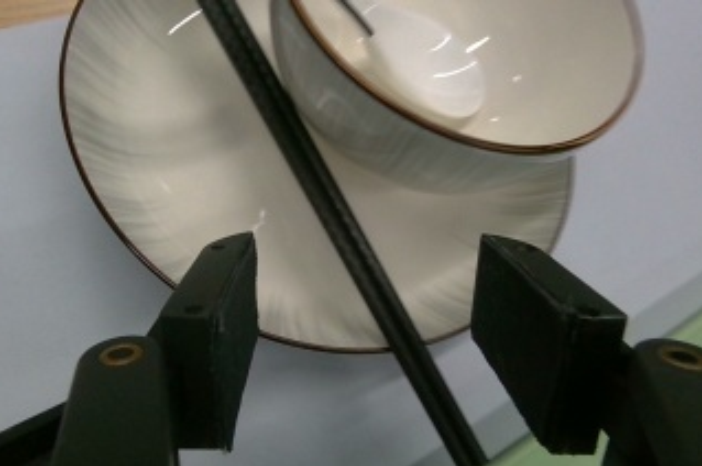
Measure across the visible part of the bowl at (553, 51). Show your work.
Actual span ~ 9.8 cm
Edge pixels: (293, 96), (630, 96)
Apparent span = 630 - 293 = 337 px
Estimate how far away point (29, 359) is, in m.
0.147
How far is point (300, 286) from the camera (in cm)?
15.5
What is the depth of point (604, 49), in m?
0.152
